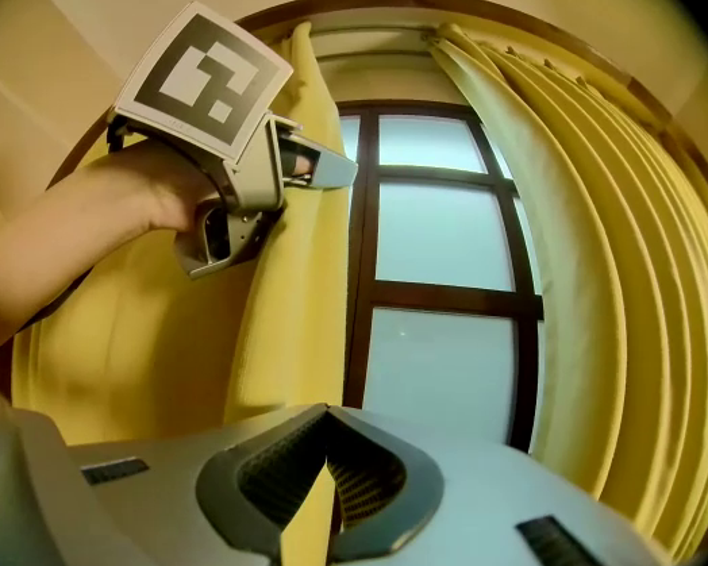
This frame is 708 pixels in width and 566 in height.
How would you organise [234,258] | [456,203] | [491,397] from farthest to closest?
[456,203] → [491,397] → [234,258]

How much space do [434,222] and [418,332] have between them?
180 millimetres

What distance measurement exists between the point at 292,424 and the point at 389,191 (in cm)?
36.5

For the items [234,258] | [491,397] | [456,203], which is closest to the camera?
[234,258]

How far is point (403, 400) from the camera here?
24.4cm

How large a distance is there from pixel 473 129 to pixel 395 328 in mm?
507

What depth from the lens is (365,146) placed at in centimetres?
39.2

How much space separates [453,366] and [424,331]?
6.2 cm

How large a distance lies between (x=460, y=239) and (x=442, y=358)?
184mm

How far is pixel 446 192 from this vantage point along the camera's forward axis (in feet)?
1.116

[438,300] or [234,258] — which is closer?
[234,258]

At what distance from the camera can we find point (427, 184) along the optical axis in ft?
1.143

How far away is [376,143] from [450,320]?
0.377m

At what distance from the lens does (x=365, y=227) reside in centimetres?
32.8

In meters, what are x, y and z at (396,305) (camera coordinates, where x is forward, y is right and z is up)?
(0.286, 0.060, -0.032)

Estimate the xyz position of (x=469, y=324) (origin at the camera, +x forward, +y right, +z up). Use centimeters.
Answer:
(26.9, 16.4, -5.7)

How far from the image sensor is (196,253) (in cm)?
11.5

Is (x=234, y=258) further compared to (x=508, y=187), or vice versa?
(x=508, y=187)

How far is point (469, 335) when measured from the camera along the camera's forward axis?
26.4 cm

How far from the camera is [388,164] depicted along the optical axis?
37.0 centimetres

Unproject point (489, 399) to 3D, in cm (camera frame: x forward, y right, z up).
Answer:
(23.4, 19.2, -15.6)

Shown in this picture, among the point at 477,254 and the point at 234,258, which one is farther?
the point at 477,254

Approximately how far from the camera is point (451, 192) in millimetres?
340
